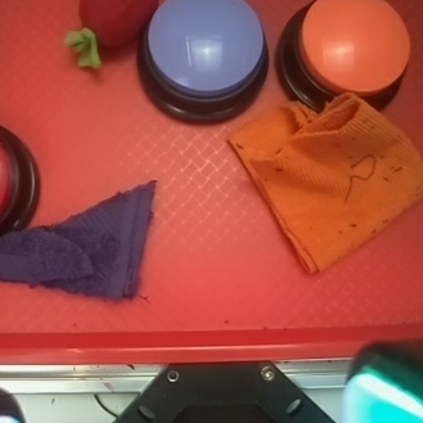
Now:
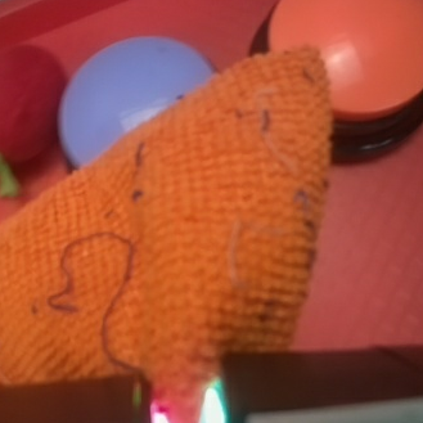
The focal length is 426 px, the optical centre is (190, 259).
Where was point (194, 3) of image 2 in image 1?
out of view
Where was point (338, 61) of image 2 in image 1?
[341, 52]
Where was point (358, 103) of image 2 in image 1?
[344, 82]
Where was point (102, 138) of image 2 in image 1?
[176, 48]
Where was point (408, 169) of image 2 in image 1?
hidden
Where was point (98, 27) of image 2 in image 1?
out of view
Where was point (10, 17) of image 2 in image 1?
out of view
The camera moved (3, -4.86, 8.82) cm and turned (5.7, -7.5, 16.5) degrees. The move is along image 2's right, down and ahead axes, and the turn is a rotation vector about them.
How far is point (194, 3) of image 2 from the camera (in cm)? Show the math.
Match in image 1: out of view, so can't triangulate
Depth by eye ~ 21.8 cm
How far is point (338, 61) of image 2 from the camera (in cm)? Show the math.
Match in image 1: (341, 52)
Lens distortion: too large to triangulate
Depth by eye ~ 16.4 cm
